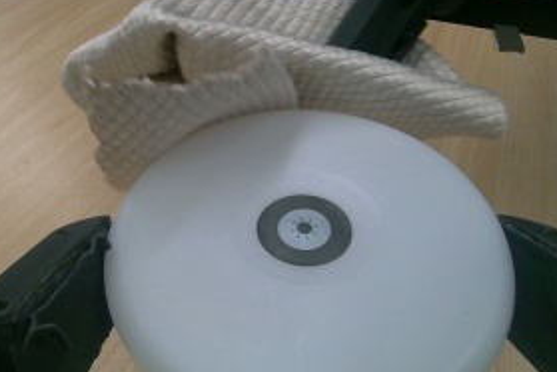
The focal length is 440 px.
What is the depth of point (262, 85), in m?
0.109
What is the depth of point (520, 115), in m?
0.312
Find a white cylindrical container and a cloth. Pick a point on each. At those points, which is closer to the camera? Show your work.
White cylindrical container: at (310, 283), depth ≈ 7.0 cm
Cloth: at (208, 59), depth ≈ 10.8 cm
Depths: 7.0 < 10.8
Answer: white cylindrical container
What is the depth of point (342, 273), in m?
0.072
